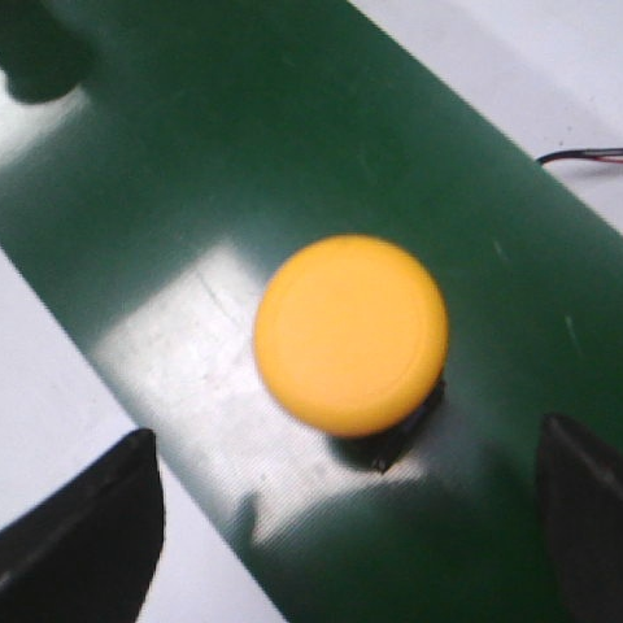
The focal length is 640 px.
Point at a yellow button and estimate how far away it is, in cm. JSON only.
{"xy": [351, 325], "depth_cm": 12.1}
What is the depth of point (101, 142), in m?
0.23
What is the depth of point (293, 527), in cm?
18.4
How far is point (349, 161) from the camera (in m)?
0.22
